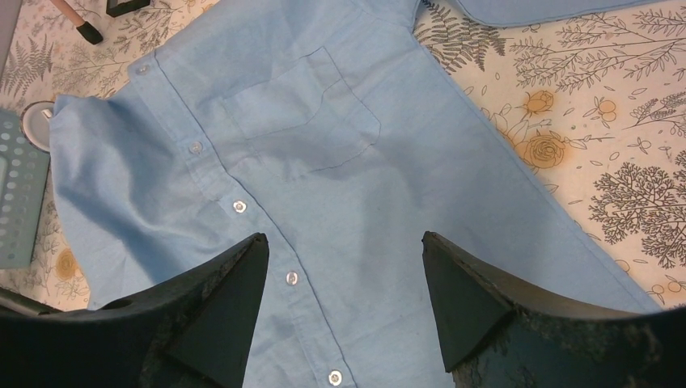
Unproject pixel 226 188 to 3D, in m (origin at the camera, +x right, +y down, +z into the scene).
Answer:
(-0.105, -0.008, 0.306)

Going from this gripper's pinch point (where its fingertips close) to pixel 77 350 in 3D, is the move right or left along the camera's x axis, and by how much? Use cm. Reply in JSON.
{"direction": "left", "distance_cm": 3.7}

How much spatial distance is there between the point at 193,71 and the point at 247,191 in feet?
0.403

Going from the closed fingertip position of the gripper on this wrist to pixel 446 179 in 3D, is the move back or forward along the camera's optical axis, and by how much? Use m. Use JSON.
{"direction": "forward", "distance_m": 0.129}

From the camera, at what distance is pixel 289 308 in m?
0.313

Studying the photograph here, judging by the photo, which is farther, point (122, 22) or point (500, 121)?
point (122, 22)

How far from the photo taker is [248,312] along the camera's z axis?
0.402 feet

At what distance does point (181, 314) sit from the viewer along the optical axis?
74mm

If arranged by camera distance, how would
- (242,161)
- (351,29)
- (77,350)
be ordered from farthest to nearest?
1. (351,29)
2. (242,161)
3. (77,350)

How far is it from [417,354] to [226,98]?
285 millimetres

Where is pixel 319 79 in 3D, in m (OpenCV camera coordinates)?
(-0.025, -0.114, 0.335)

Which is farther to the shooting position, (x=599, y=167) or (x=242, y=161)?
(x=242, y=161)

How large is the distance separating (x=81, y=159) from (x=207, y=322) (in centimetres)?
26.4

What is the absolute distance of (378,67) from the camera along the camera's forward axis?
12.33 inches

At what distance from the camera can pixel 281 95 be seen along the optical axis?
1.125ft

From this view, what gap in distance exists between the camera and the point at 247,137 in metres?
0.339

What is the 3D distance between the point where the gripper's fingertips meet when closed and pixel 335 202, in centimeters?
14.5

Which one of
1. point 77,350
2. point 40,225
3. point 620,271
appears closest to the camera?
point 77,350

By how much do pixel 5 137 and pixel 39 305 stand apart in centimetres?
21.5

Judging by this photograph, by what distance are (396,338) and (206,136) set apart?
25.2 cm

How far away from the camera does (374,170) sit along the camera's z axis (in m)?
0.284

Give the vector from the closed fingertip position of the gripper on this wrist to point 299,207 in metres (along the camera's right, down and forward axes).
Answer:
(-0.040, -0.010, 0.158)

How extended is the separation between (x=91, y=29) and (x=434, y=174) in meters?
0.492

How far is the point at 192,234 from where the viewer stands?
0.308m

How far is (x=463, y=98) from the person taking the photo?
0.936 ft

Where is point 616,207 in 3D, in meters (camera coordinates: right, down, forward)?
(0.189, 0.006, 0.242)

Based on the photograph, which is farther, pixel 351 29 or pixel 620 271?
pixel 351 29
